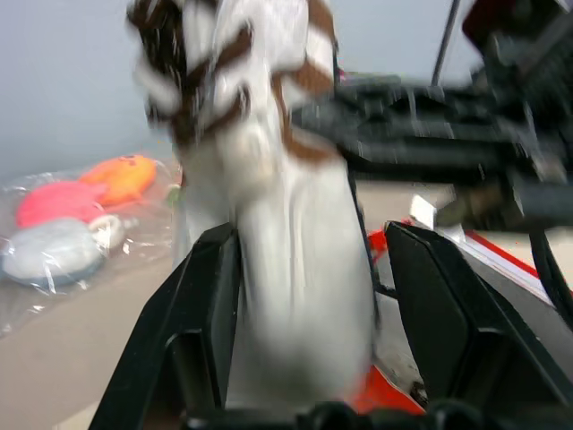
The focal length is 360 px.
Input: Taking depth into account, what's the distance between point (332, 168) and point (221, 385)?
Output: 0.061 metres.
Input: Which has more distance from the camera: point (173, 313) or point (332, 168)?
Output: Point (332, 168).
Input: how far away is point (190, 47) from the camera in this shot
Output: 0.083 metres.
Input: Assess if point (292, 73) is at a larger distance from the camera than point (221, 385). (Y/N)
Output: Y.
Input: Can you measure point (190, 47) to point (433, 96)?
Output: 0.071 metres.
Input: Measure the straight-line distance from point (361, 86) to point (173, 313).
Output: 0.084 metres.
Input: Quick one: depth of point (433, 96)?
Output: 0.106 metres.
